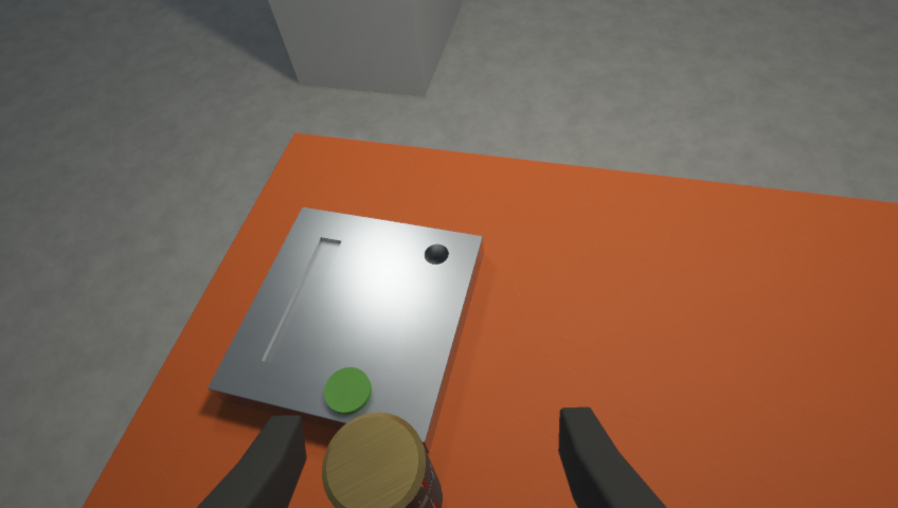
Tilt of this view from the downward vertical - 35°
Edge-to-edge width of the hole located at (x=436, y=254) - 25 millimeters
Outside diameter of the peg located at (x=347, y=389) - 39 millimeters
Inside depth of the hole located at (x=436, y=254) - 22 millimeters
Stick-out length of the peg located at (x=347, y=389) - 6 millimeters
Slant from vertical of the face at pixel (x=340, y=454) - 90°
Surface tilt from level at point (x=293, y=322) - 0°
